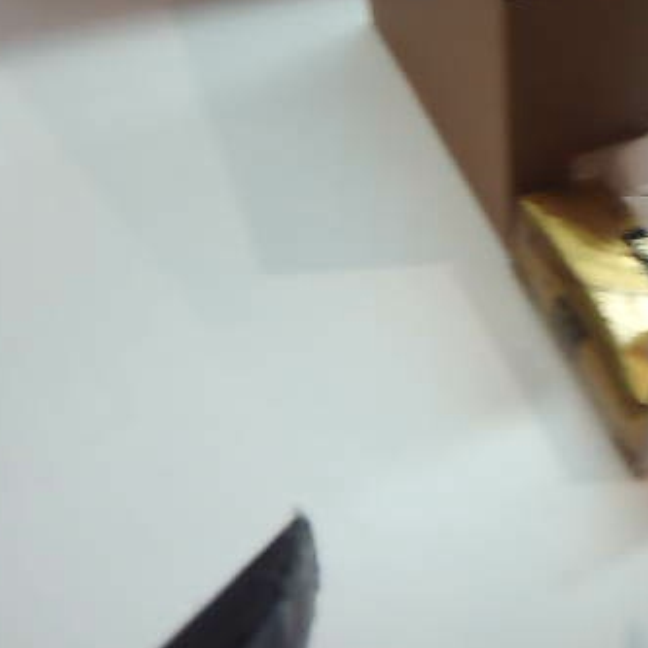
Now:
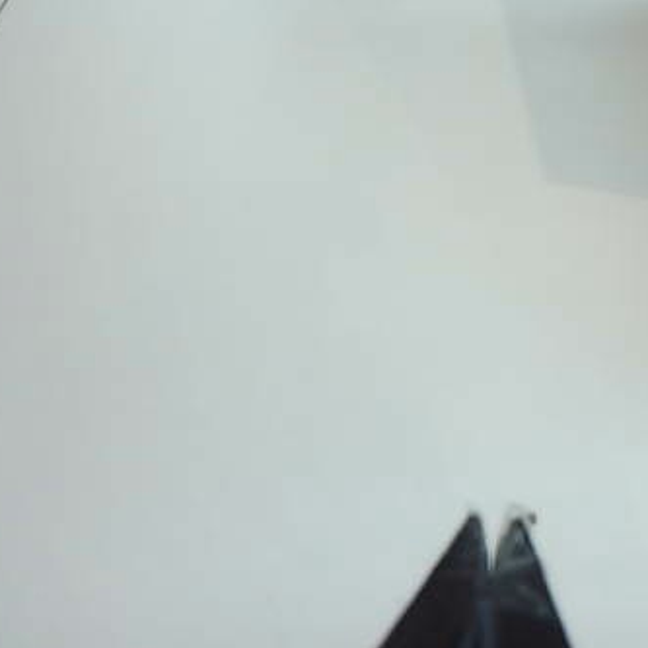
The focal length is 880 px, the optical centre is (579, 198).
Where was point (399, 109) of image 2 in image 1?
[129, 237]
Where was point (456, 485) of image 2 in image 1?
[236, 560]
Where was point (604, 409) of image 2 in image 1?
[332, 468]
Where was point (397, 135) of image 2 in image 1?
[133, 265]
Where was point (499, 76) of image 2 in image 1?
[209, 174]
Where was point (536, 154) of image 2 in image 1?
[253, 251]
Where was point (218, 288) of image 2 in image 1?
[25, 460]
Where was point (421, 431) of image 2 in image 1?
[204, 528]
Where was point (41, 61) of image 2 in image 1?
out of view
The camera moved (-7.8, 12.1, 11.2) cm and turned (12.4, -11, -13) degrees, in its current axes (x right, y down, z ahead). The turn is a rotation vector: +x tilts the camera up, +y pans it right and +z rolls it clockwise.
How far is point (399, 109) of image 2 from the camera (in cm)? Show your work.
Match in image 1: (129, 237)
Lens distortion: small
With the camera's turn undone = (129, 237) rotated by (-12.4, 11, 13) degrees = (299, 341)
Parallax in y = 341 − 109 = 232 px
Pixels from centre = 341 − 198 = 143 px
Depth = (focal length × move down − pixels from centre × move ahead) / parallax = (880 × 12.1 − 143 × 11.2) / 232 = (10648 − 1601.6) / 232 = 9046.4 / 232 = 39.0 cm
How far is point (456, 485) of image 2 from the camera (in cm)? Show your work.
Match in image 1: (236, 560)
Lens distortion: small
With the camera's turn undone = (236, 560) rotated by (-12.4, 11, 13) degrees = (297, 697)
Parallax in y = 697 − 485 = 212 px
Pixels from centre = 697 − 198 = 499 px
Depth = (focal length × move down − pixels from centre × move ahead) / parallax = (880 × 12.1 − 499 × 11.2) / 212 = (10648 − 5588.8) / 212 = 5059.2 / 212 = 23.9 cm
